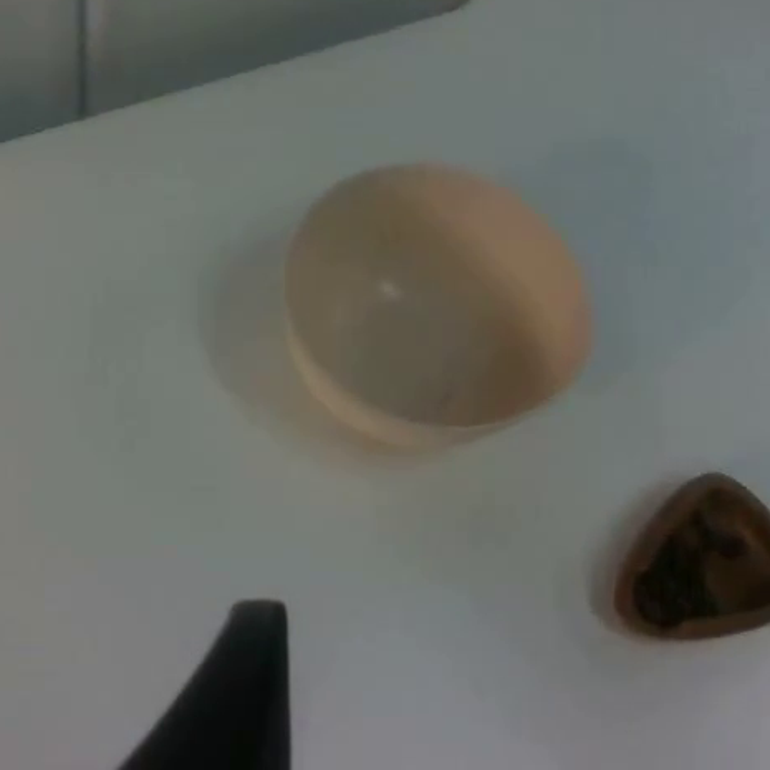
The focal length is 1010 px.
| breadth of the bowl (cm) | 14.5 |
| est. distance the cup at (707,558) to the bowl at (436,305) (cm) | 18.4 |
